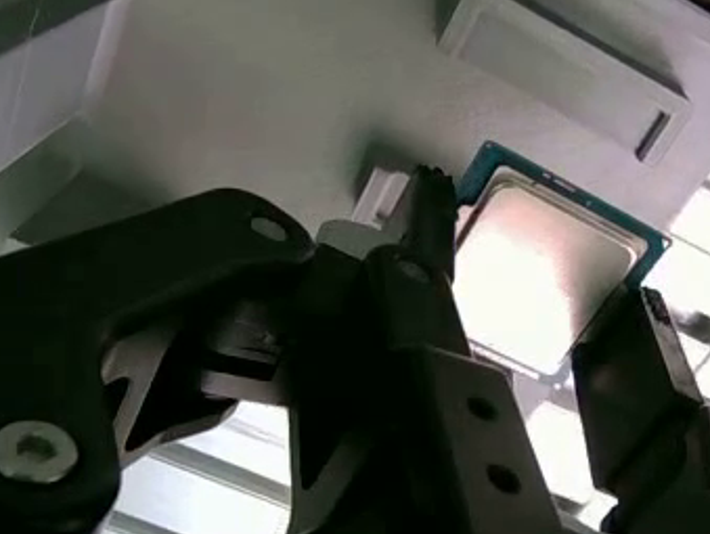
For the point at (260, 384) and the point at (55, 367), which is farther from the camera?
A. the point at (55, 367)
B. the point at (260, 384)
B
Depth-wise, how much farther is the point at (63, 59) than the point at (112, 279)?
A. 267 millimeters
B. 57 millimeters
C. 160 millimeters
D. 95 millimeters
D
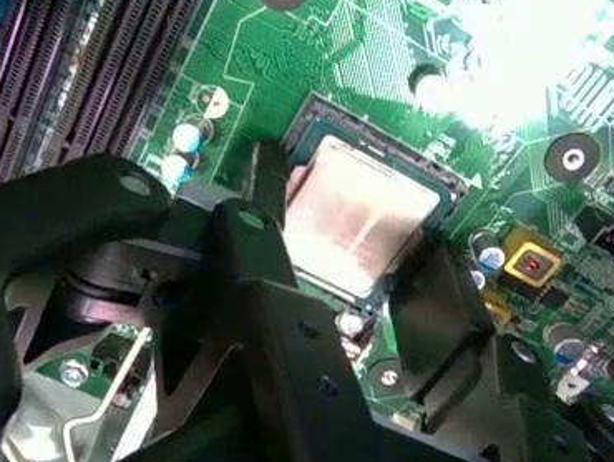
For the point at (158, 231) and the point at (80, 399), which is farther from the camera?
A. the point at (158, 231)
B. the point at (80, 399)
B
